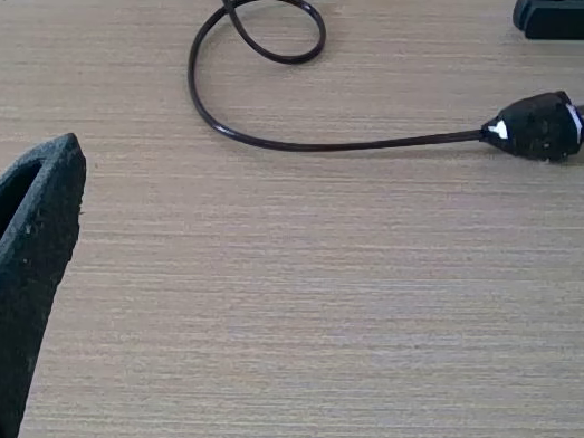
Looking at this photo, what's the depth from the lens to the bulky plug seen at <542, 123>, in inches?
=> 12.2 inches
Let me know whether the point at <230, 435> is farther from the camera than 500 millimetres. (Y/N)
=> N
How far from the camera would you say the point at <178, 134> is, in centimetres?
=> 33.8 centimetres
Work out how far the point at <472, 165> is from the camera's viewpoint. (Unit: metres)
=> 0.324 metres
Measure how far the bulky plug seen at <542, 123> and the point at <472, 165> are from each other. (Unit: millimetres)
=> 35 millimetres
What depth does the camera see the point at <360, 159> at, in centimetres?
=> 32.7 centimetres
